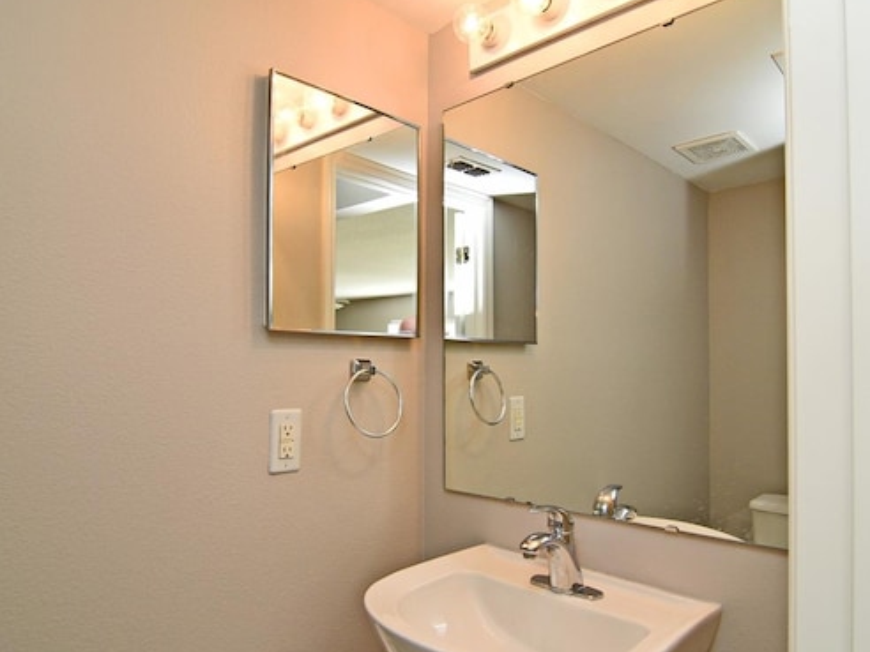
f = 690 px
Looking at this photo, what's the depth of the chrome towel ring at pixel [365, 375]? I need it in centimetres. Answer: 167.1 cm
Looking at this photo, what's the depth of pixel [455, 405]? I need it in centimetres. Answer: 178.1 cm
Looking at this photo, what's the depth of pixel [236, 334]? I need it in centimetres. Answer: 147.3 cm
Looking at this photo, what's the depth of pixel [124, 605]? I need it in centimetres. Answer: 131.6 cm
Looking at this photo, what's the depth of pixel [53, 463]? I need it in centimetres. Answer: 124.4 cm
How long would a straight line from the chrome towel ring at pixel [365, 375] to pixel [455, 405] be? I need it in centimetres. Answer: 25.9 cm
